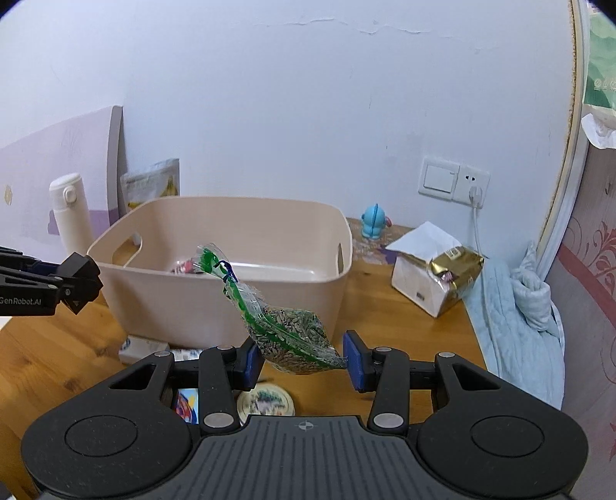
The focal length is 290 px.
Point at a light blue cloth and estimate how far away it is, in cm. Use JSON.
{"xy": [524, 356], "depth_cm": 36.8}
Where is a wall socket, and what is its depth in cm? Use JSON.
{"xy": [469, 177], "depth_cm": 56.2}
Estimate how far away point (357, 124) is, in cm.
55.2
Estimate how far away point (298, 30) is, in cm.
45.1
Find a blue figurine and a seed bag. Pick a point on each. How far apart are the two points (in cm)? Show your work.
Blue figurine: pixel (375, 219), depth ≈ 55.7 cm
Seed bag: pixel (289, 337), depth ≈ 12.0 cm
Difference across the image ≈ 19.5 cm
Depth difference = 55.7 − 12.0 = 43.7 cm
Distance = √(difference across the image² + depth difference²) = √(19.5² + 43.7²) = 47.9 cm
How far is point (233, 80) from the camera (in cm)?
53.0
